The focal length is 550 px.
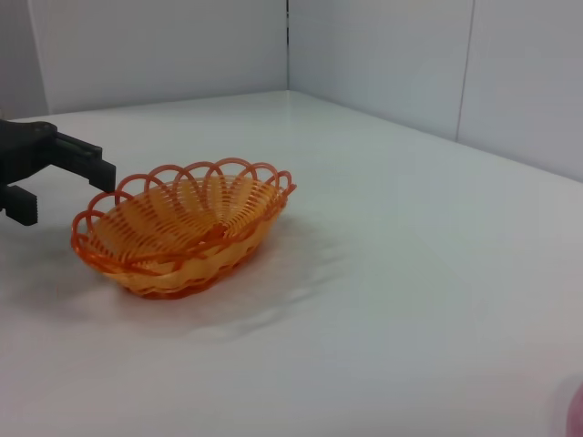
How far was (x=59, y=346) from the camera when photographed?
31.4 centimetres

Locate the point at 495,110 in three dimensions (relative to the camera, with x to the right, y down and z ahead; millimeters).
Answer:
(228, -126, 642)

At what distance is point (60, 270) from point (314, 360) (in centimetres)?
20.4

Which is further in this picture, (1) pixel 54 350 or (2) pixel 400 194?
(2) pixel 400 194

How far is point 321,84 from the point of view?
0.943m

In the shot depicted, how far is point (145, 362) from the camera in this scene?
300mm

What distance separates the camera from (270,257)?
41.2cm

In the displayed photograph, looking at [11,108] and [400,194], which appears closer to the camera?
[400,194]

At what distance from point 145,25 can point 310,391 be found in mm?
753

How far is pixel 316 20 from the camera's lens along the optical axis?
3.023ft

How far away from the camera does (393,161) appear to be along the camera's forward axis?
624 millimetres

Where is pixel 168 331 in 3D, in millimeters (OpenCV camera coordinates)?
(-76, 66, 326)

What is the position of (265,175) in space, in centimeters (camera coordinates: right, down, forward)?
(-3.4, -4.7, 58.3)

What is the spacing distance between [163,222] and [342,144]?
1.034 ft

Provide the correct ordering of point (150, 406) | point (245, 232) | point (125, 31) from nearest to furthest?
point (150, 406) < point (245, 232) < point (125, 31)

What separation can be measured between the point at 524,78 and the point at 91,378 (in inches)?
20.66

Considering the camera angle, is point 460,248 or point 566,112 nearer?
point 460,248

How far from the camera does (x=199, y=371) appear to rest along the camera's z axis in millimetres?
293

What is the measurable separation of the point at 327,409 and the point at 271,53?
83.2 cm

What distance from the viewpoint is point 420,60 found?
730 millimetres

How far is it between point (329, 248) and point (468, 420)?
0.614 feet

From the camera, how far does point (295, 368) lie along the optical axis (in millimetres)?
295

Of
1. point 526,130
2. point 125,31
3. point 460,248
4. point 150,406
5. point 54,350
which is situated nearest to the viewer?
point 150,406
